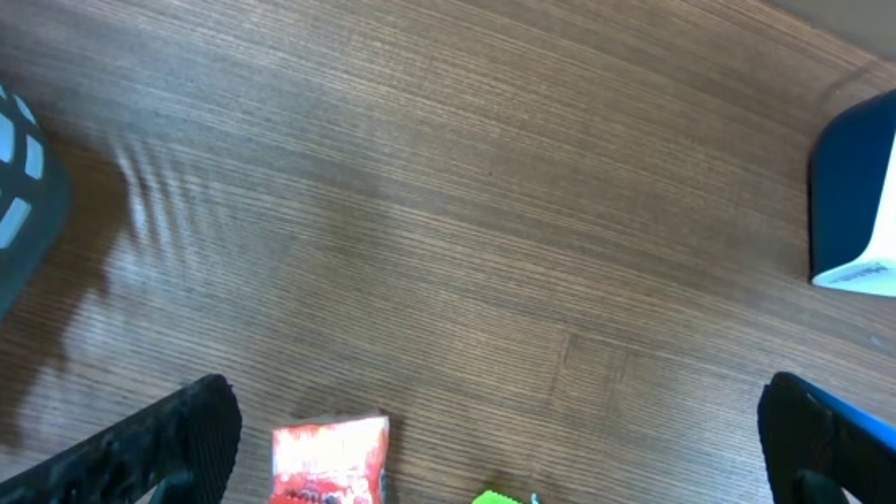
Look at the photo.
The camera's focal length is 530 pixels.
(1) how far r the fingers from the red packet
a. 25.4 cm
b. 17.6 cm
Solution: b. 17.6 cm
